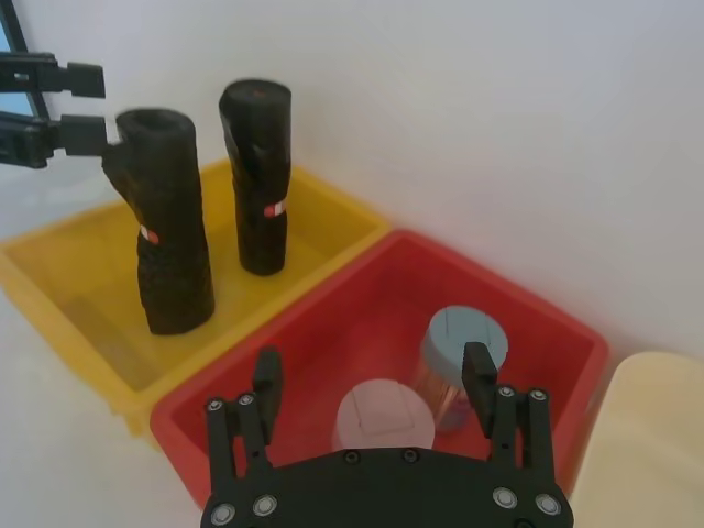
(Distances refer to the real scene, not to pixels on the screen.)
> The spot at pixel column 509, row 505 to the spot at pixel column 542, row 198, how far?
about 10.1 inches
> How far does the camera sit from the spot at pixel column 650, row 176?
about 10.2 inches
> For the log: distance between the spot at pixel column 682, row 56 and the spot at pixel column 586, row 95?
about 1.9 inches
> What's the camera depth reading for the spot at pixel column 542, row 198?
about 12.1 inches
> Which is closer to where the photo was taken from, the spot at pixel column 509, row 505 or the spot at pixel column 57, row 232?
the spot at pixel column 509, row 505
> Which lies at the greater depth: the spot at pixel column 682, row 56 or the spot at pixel column 58, row 270?
the spot at pixel column 58, row 270
> Could you work out the distance between the spot at pixel column 57, row 232 and the spot at pixel column 650, row 176?
about 15.6 inches
> Let me know the depth of the spot at pixel column 586, row 95.
about 10.3 inches
